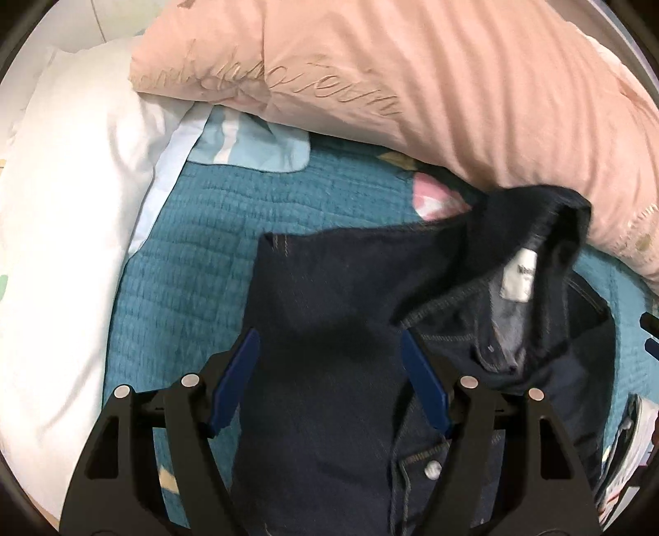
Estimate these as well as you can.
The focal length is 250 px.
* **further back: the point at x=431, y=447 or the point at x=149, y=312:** point at x=149, y=312
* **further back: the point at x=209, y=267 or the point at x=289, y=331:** point at x=209, y=267
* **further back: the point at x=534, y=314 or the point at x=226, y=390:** point at x=534, y=314
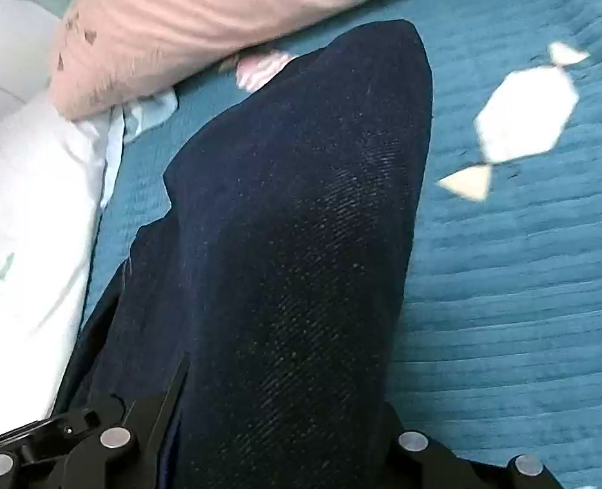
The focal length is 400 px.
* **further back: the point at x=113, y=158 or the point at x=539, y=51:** point at x=113, y=158
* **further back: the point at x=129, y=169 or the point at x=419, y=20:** point at x=129, y=169
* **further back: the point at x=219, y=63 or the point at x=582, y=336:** point at x=219, y=63
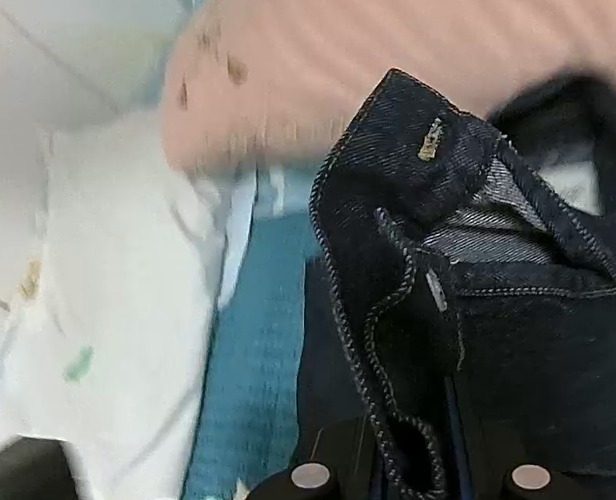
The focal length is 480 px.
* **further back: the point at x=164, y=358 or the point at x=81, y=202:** point at x=81, y=202
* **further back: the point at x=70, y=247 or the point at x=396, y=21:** point at x=70, y=247
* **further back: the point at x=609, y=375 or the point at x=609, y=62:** point at x=609, y=62
